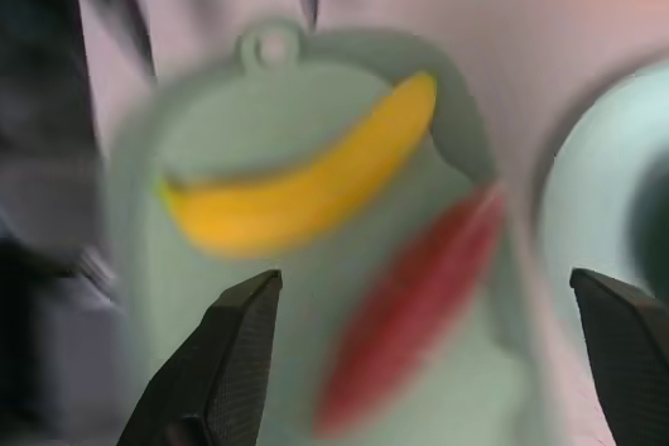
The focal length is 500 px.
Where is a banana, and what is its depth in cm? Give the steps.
Location: (242, 219)
Opposite edges: (183, 233), (427, 130)
Size in pixels = sqrt((427 - 183)^2 + (233 - 130)^2) = 265 px
True size ≈ 13.9 cm
Depth = focal length * true size / size in pixels = 500 * 13.9 / 265 = 26.2 cm
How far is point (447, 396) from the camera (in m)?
0.251
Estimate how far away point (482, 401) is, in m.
0.249
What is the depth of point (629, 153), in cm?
25.7
